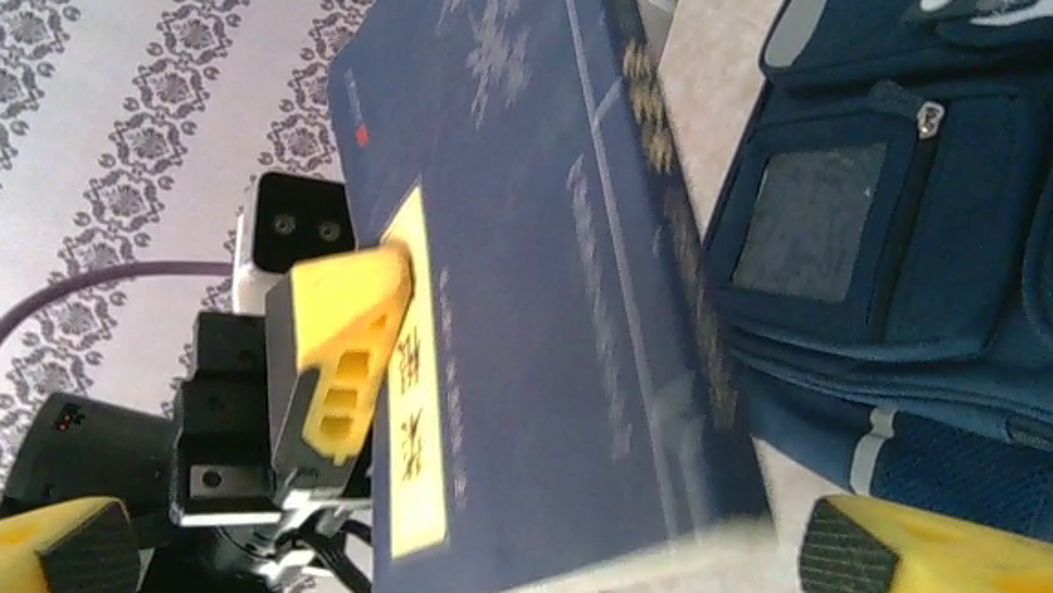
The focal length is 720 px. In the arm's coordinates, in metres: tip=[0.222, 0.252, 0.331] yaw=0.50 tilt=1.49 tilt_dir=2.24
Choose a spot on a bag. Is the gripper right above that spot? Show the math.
Bag: at (879, 239)
Where the gripper would land: (640, 582)
Error right in the picture ≈ -0.003 m
Error up in the picture ≈ 0.205 m
Picture right, in the arm's axes = (cos(yaw), sin(yaw)) = (cos(0.50), sin(0.50)) = (0.878, 0.479)
Picture up, in the arm's axes = (-sin(yaw), cos(yaw)) = (-0.479, 0.878)
Move = error right × picture right + error up × picture up = -0.003 × (0.878, 0.479) + 0.205 × (-0.479, 0.878) = (-0.101, 0.179) m
Target = tip + move = (0.222, 0.252) + (-0.101, 0.179) = (0.121, 0.431) m
Length of the move = √((-0.101)² + 0.179²) = 0.206 m
Lined up (within 0.02 m)? 0.206 ≥ 0.02, so no
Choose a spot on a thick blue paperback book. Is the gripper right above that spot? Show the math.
Thick blue paperback book: at (562, 450)
Where the gripper would land: (640, 582)
Error right in the picture ≈ -0.007 m
Error up in the picture ≈ 0.025 m
Picture right, in the arm's axes = (cos(yaw), sin(yaw)) = (cos(0.50), sin(0.50)) = (0.878, 0.479)
Picture up, in the arm's axes = (-sin(yaw), cos(yaw)) = (-0.479, 0.878)
Move = error right × picture right + error up × picture up = -0.007 × (0.878, 0.479) + 0.025 × (-0.479, 0.878) = (-0.018, 0.019) m
Target = tip + move = (0.222, 0.252) + (-0.018, 0.019) = (0.204, 0.271) m
Length of the move = √((-0.018)² + 0.019²) = 0.026 m
Lined up (within 0.02 m)? 0.026 ≥ 0.02, so no
